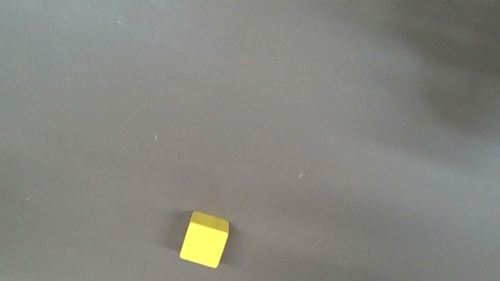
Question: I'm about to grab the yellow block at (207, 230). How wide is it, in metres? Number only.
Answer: 0.05

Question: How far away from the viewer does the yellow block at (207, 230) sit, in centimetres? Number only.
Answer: 52

